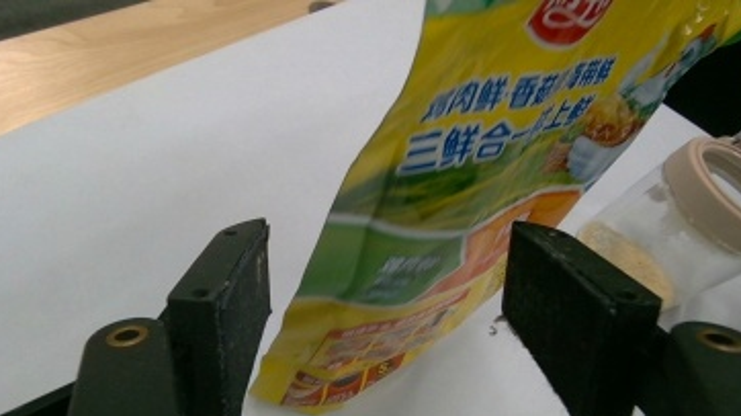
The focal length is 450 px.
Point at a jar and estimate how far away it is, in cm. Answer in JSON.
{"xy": [686, 232], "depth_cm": 24.9}
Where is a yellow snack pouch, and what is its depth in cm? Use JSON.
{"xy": [414, 251], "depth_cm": 11.8}
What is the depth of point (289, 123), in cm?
30.0
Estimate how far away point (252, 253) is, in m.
0.09
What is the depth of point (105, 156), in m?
0.24
